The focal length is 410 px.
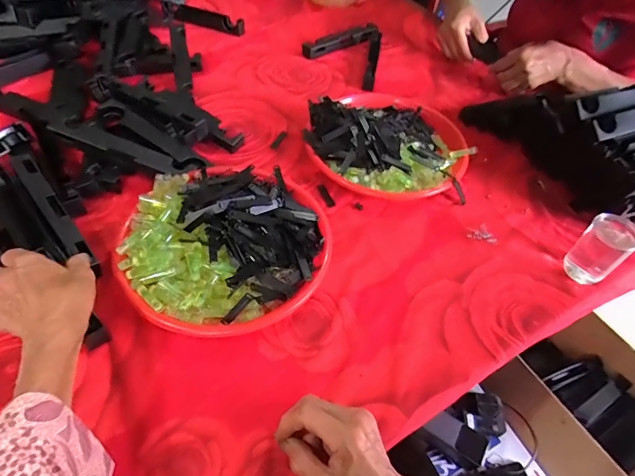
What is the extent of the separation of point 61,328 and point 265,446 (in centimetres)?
20.6

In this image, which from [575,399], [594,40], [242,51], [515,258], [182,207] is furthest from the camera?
[575,399]

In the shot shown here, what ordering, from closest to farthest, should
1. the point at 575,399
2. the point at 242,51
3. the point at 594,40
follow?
the point at 594,40, the point at 242,51, the point at 575,399

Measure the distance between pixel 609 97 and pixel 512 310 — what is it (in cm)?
52.2

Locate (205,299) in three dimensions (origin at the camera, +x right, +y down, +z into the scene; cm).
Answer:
(-12.4, 6.8, 45.6)

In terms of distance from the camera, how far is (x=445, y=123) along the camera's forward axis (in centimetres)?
69.3

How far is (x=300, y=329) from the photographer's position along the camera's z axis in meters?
0.463

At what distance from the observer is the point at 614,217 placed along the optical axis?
0.518 meters

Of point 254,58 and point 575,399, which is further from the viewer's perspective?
point 575,399

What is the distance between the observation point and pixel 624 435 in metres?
0.882

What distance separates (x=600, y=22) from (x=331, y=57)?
0.465 metres

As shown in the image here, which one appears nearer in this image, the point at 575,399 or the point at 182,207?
the point at 182,207

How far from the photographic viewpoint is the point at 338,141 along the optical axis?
1.975 feet

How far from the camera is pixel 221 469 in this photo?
369mm

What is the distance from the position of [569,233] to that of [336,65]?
20.64 inches

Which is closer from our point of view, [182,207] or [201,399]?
[201,399]

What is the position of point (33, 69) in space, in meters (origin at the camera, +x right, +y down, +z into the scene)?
(-0.514, -0.304, 0.740)

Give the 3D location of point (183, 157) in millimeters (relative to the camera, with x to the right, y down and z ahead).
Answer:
(-192, -116, 587)

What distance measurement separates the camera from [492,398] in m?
0.818

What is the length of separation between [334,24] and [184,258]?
0.723 m

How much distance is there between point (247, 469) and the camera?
370mm

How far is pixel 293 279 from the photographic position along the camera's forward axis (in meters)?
0.469

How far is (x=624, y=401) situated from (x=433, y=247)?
0.718 metres
